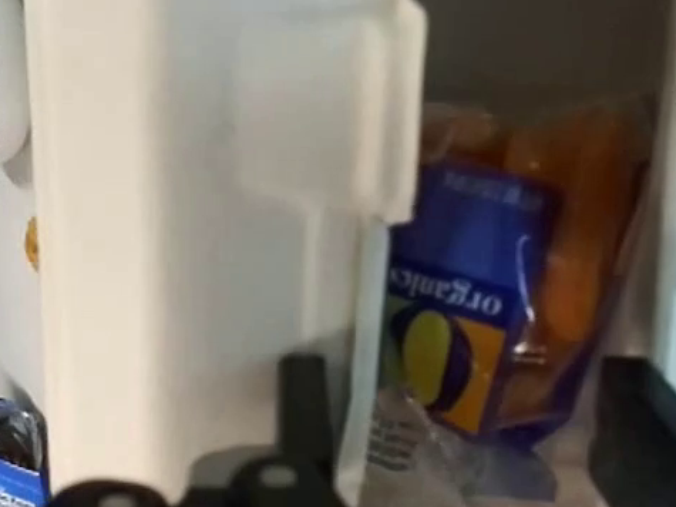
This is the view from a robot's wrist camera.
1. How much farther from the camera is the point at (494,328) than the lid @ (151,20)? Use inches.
2.6 inches
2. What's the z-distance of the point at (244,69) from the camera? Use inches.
5.9 inches
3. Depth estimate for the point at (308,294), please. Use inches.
6.4 inches
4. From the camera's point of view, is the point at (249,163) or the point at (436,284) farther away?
The point at (436,284)
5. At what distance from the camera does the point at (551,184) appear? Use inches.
8.2 inches
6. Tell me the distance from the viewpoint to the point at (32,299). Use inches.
24.1 inches
